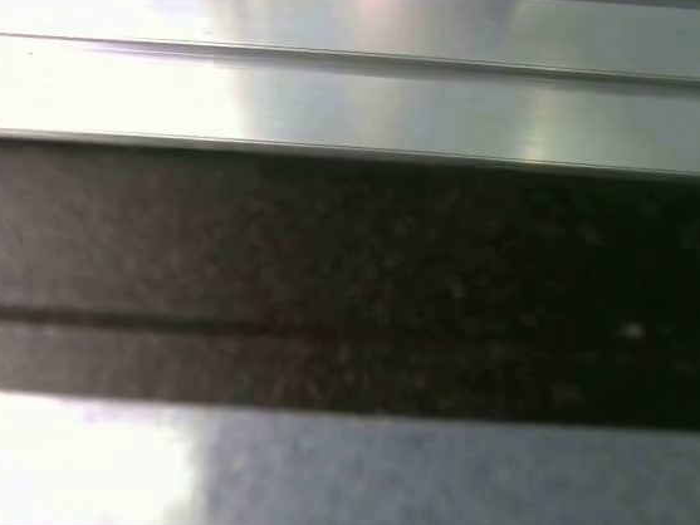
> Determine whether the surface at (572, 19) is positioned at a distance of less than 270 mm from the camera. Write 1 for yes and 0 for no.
1
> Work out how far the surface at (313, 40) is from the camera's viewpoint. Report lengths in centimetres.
Roughly 20.6 cm.
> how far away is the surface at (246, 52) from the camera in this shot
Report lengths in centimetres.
Its depth is about 20.6 cm.
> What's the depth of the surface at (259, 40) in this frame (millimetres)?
205 mm from the camera.
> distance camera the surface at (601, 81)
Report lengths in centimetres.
Somewhere near 20.9 cm.
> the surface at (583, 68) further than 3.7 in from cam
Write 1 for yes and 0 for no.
1
